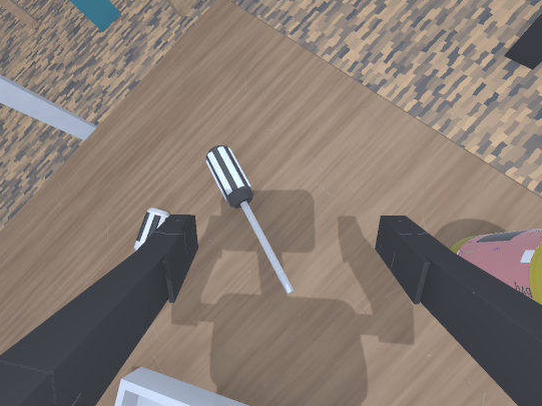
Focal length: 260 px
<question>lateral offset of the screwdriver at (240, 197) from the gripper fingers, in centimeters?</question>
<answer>3.0 centimeters left</answer>
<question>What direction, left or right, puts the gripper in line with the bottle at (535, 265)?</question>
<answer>Right</answer>
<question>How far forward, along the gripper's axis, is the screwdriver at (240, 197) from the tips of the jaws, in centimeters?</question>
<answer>Roughly 9.0 centimeters</answer>
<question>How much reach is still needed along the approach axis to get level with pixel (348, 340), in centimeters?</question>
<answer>Roughly 3.3 centimeters</answer>
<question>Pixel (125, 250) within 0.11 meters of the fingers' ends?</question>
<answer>No</answer>
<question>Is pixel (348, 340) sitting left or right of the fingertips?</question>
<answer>Right</answer>
